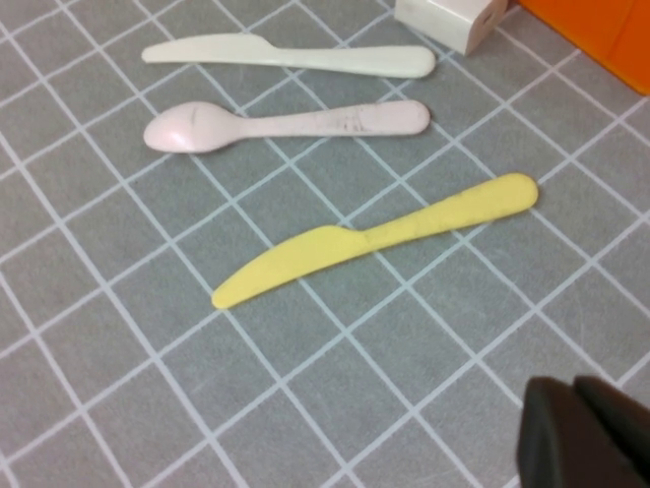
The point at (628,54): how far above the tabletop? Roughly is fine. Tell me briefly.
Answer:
It's 2 centimetres up.
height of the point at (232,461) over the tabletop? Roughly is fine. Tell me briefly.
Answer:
Its height is 0 centimetres.
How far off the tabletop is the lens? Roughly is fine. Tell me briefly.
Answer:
It's 29 centimetres up.
